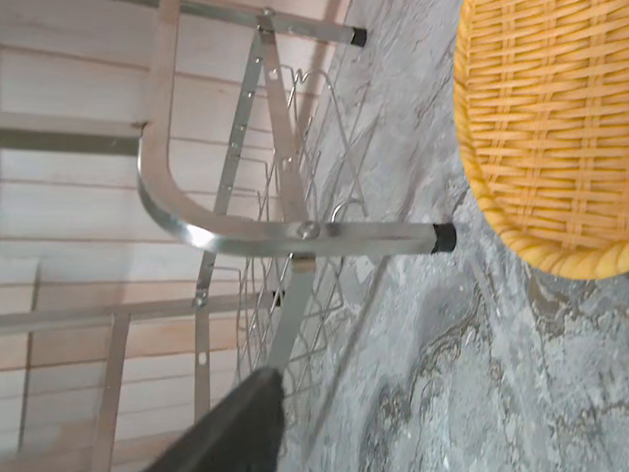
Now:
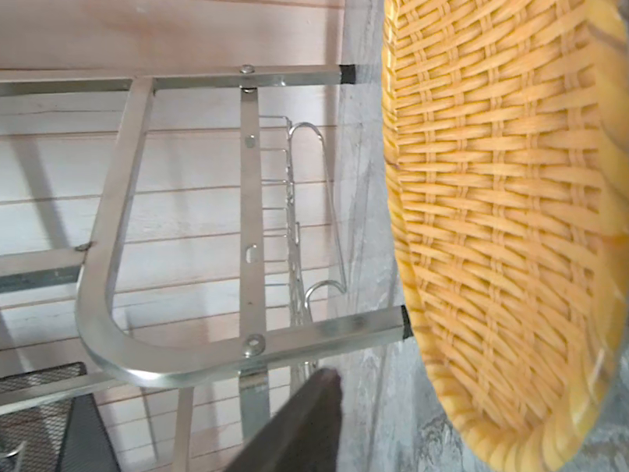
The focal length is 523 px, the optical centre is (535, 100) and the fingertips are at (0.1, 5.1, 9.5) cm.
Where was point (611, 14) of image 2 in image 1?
out of view
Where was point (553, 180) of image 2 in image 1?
out of view
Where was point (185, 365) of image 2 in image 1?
[245, 231]
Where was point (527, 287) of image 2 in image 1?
out of view
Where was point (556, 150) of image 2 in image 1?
out of view
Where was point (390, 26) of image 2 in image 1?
out of view
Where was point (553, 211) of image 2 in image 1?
out of view
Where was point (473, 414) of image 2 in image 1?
[565, 251]
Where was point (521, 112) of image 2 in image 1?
out of view
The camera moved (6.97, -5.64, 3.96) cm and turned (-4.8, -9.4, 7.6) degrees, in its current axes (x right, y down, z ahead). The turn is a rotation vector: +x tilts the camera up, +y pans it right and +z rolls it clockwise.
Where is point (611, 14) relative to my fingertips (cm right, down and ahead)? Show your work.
Match in image 1: out of view, so can't triangulate
Depth ≈ 8.8 cm
Right of the camera = (x − centre x) × depth / focal length = (611 − 535) × 8.8 / 523 = 1.3 cm
Down from the camera = (y − centre y) × depth / focal length = (14 − 100) × 8.8 / 523 = -1.4 cm
Offset = (right, down, depth) − fingertips = (1.3, -1.4, 8.8) − (0.1, 5.1, 9.5) = (1.2, -6.5, -0.7) cm
Would the fingertips close on that exact spot? no
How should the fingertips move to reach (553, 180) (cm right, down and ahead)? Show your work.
Match in image 1: out of view, so can't triangulate
Depth ≈ 13.4 cm
Right of the camera ≈ 0.4 cm
Down from the camera ≈ 1.9 cm
Offset = (right, down, depth) − fingertips = (0.4, 1.9, 13.4) − (0.1, 5.1, 9.5) = (0.3, -3.2, 3.9) cm
Would the fingertips close on that exact spot? no
